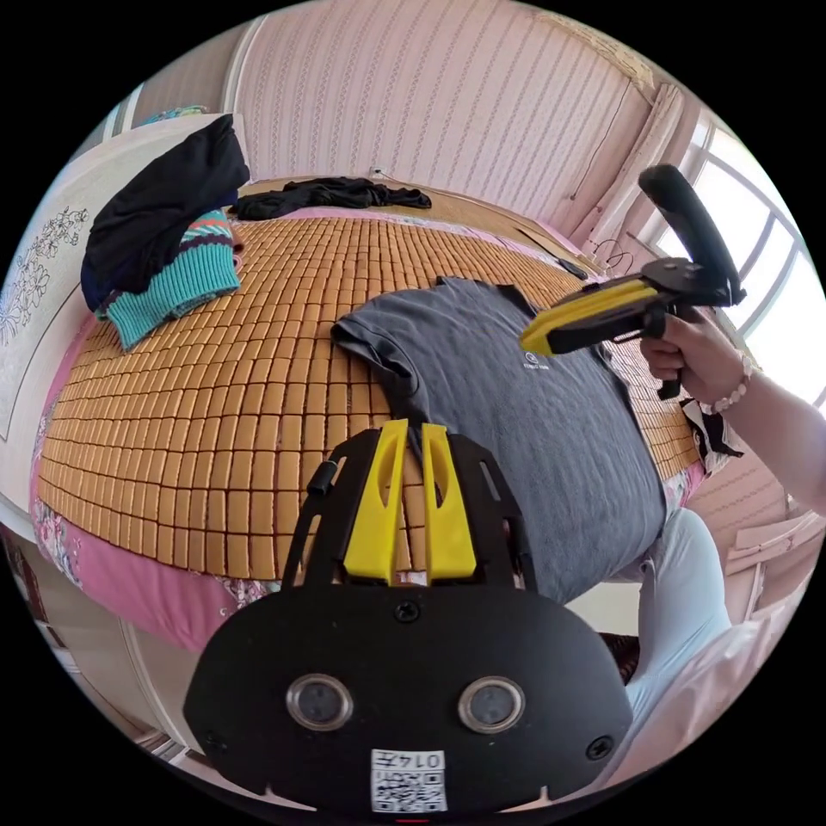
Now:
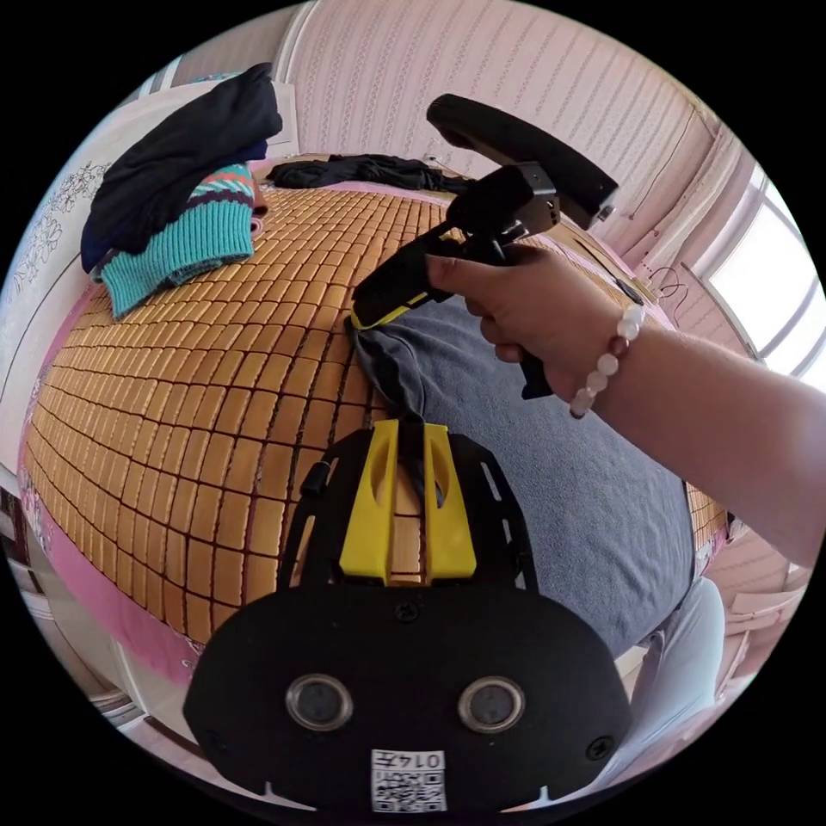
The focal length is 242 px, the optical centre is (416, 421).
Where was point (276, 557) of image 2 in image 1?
[298, 489]
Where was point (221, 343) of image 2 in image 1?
[232, 356]
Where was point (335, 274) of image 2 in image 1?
[310, 295]
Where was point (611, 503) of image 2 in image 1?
[550, 434]
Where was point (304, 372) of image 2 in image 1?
[300, 366]
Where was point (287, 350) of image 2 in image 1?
[285, 354]
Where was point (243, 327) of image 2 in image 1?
[246, 343]
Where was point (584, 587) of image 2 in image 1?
[538, 497]
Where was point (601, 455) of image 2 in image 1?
[535, 399]
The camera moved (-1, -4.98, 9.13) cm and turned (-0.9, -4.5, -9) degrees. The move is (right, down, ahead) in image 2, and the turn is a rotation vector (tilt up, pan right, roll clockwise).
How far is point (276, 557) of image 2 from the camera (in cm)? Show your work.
Same point in image 1: (298, 489)
Lens distortion: too large to triangulate
Depth ~ 14.0 cm
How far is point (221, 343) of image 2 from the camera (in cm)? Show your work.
Same point in image 1: (232, 356)
Lens distortion: too large to triangulate
Depth ~ 19.8 cm
